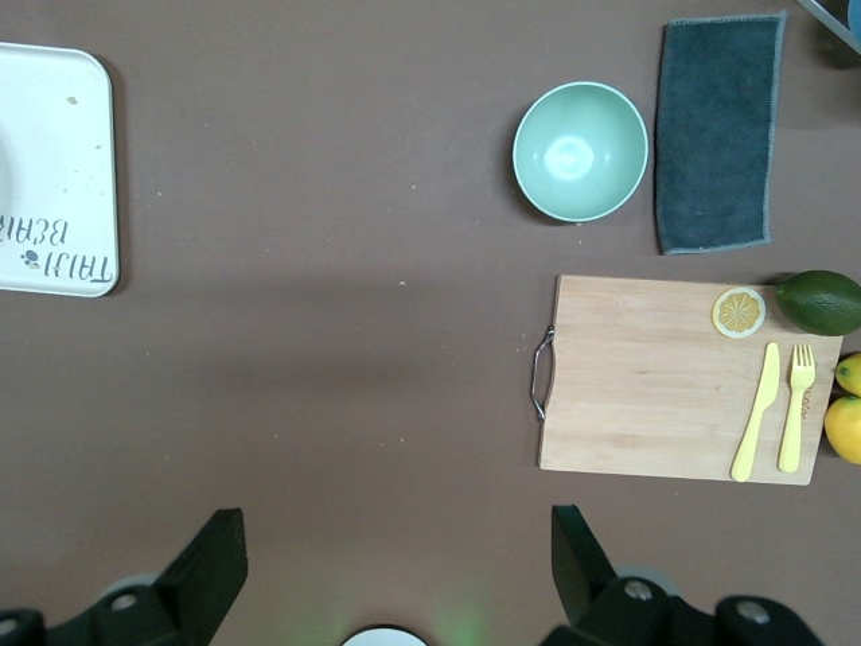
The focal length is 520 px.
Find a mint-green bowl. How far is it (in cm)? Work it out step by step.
Pixel: (581, 140)
Endpoints: (580, 82), (580, 221)
Size in the image = 221 - 82 = 139 px
Real size ≈ 13.6 cm
Depth = focal length * real size / size in the image = 520 * 13.6 / 139 = 50.9 cm
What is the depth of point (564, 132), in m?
0.55
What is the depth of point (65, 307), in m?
0.61
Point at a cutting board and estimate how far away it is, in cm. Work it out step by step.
Pixel: (650, 397)
Endpoints: (553, 372), (831, 388)
Size in the image = sqrt((831 - 553)^2 + (388 - 372)^2) = 278 px
Real size ≈ 32.5 cm
Depth = focal length * real size / size in the image = 520 * 32.5 / 278 = 60.8 cm
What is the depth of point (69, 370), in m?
0.63
